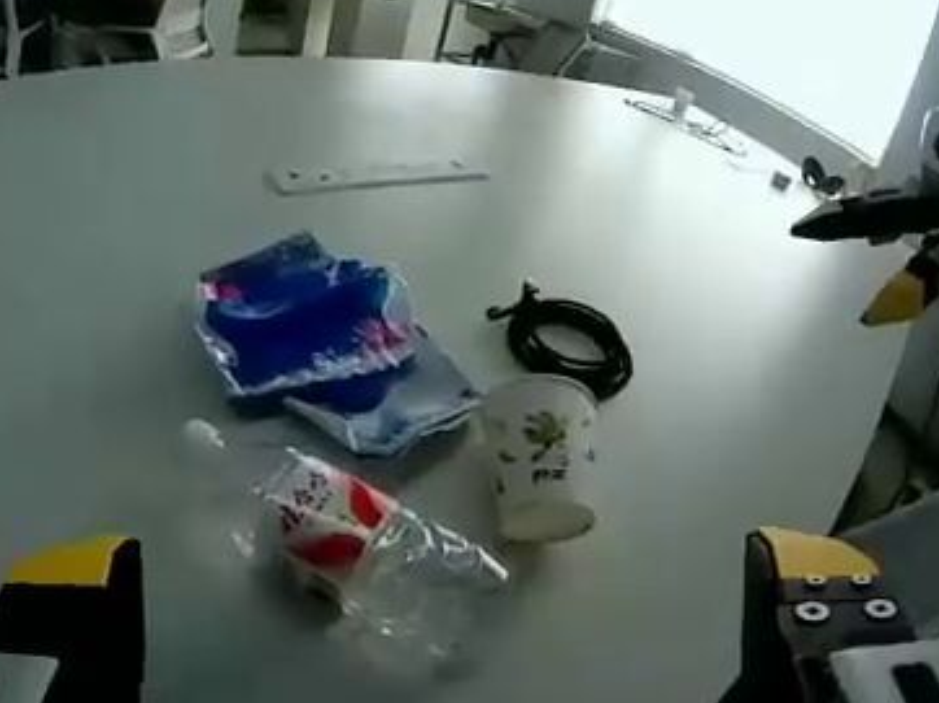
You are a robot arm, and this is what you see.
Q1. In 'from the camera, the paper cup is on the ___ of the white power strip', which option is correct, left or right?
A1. right

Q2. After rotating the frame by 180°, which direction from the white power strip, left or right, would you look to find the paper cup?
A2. left

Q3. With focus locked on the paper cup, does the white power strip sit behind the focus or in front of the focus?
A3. behind the focus

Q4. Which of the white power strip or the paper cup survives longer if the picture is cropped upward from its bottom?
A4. the white power strip

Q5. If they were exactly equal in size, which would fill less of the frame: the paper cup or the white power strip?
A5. the white power strip

